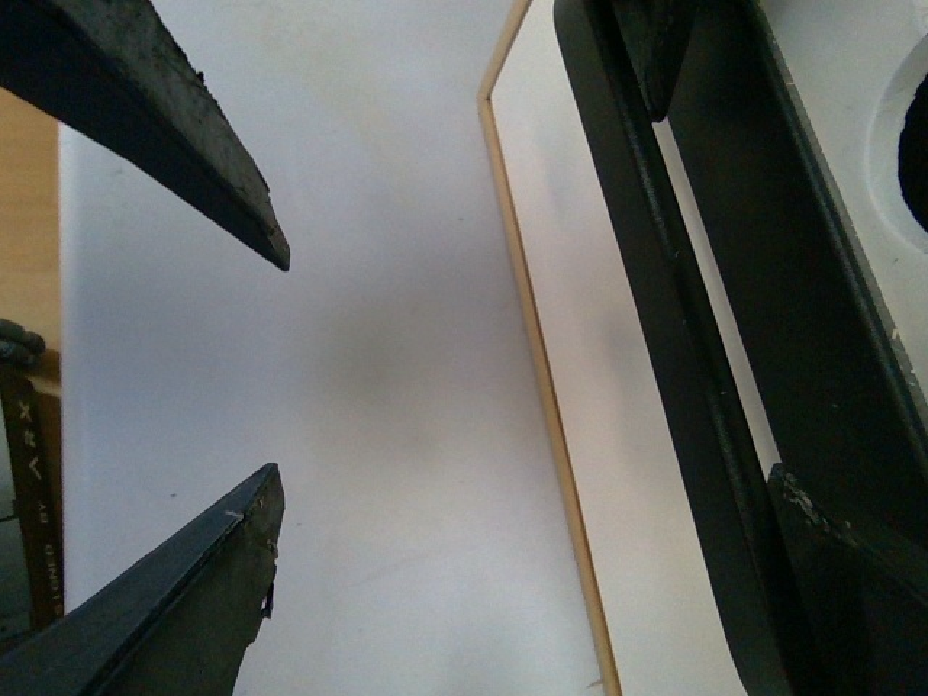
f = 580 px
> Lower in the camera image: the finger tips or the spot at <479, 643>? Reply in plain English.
In the camera image, the spot at <479, 643> appears lower than the finger tips.
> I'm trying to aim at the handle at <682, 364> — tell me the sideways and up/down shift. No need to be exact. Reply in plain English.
Slide 3 cm right and 2 cm up.
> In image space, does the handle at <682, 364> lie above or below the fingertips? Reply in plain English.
The handle at <682, 364> appears above the fingertips in the shot.
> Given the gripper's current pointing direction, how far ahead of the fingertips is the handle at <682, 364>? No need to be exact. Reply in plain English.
I'd say 1 cm.
